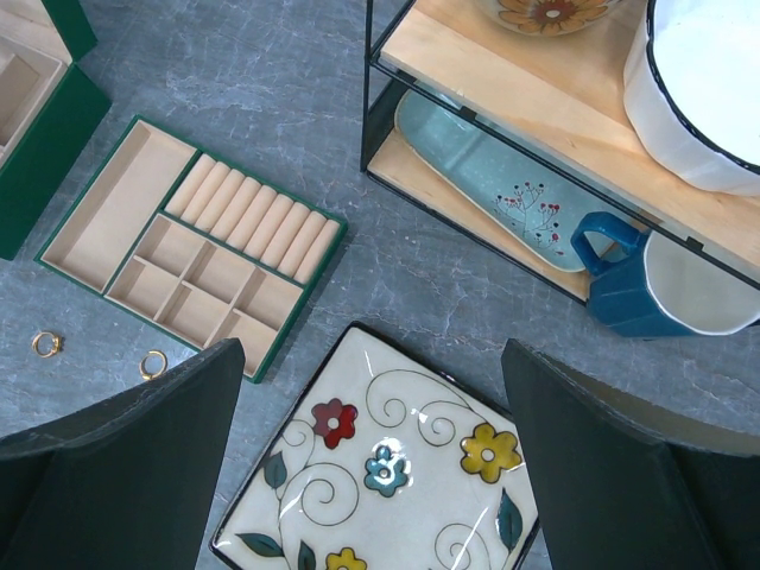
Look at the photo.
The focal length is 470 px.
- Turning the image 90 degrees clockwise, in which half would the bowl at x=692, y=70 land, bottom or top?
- bottom
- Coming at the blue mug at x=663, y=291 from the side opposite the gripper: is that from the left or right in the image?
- right
